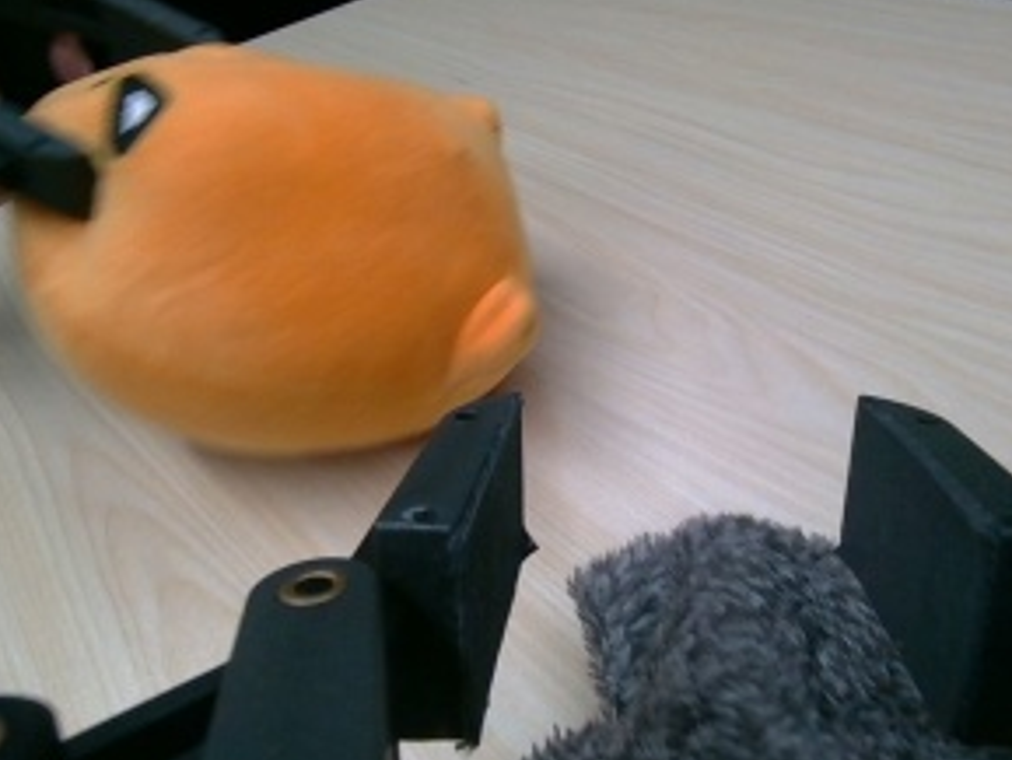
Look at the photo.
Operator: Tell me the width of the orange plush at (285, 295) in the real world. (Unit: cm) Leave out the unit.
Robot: 13.3
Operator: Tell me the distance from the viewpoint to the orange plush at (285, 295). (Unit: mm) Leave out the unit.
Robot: 195
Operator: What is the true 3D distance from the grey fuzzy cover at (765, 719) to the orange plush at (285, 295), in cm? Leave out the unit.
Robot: 15.1
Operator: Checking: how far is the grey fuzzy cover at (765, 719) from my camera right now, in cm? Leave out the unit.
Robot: 12.5
